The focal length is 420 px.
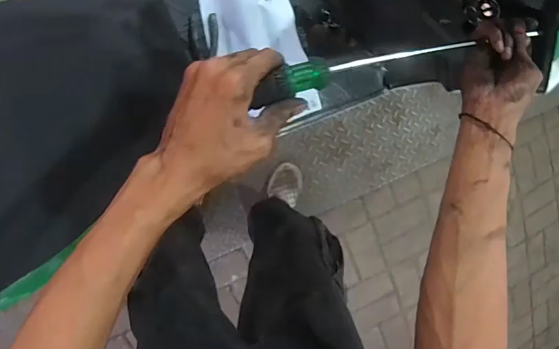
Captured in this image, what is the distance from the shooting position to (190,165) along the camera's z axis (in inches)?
12.50

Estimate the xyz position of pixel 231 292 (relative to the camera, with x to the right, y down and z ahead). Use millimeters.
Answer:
(-170, 401, 1400)

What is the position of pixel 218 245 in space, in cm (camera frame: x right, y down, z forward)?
(-20.0, 22.9, 135.1)

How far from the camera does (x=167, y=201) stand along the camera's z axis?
1.008 feet

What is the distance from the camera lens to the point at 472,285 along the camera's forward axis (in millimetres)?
328

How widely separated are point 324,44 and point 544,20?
51.3cm

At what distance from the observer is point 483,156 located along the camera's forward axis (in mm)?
364

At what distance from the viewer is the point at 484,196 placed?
0.35m

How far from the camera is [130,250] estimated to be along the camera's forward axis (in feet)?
0.96

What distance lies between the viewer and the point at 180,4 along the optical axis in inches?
30.89

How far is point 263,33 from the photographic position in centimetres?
80.7

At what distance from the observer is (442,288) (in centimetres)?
34.0

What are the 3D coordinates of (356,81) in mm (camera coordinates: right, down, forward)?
(167, -208, 912)
